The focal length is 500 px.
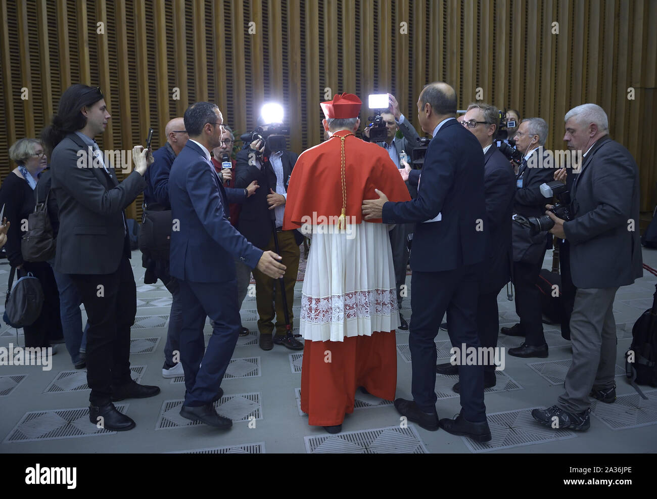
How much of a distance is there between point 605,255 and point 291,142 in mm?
5994

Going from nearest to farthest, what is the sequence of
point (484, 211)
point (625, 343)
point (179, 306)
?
point (484, 211) → point (179, 306) → point (625, 343)

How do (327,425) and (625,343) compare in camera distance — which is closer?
(327,425)

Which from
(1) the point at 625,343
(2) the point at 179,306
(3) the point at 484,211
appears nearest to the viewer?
(3) the point at 484,211

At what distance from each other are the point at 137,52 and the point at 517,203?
5.66 metres

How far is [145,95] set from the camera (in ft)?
22.5

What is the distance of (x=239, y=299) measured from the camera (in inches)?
142

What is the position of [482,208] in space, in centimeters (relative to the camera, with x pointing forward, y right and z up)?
(230, 71, 19)

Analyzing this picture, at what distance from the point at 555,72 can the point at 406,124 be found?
283 inches

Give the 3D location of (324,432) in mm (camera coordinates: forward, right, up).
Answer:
(2412, -21, -883)

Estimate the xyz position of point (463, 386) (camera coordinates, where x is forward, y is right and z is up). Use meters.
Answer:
(2.31, 0.63, -0.64)

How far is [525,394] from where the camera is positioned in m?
2.81

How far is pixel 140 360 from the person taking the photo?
335 centimetres

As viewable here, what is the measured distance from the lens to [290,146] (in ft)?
25.5

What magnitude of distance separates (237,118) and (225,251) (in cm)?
534

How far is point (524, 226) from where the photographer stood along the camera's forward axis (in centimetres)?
262

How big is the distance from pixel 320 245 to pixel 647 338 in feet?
6.48

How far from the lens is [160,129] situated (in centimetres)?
704

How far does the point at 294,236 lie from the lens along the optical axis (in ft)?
12.1

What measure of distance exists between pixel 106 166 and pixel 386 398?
76.1 inches

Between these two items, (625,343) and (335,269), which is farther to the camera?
(625,343)

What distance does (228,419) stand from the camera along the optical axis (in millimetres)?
2410

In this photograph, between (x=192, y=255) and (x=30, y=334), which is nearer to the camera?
(x=192, y=255)
